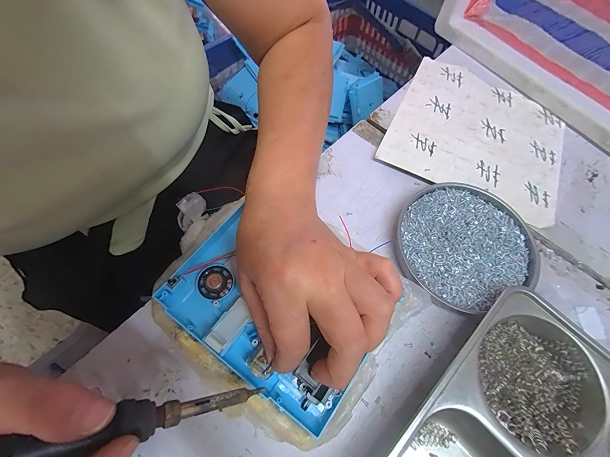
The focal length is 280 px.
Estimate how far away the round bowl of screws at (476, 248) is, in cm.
29.2
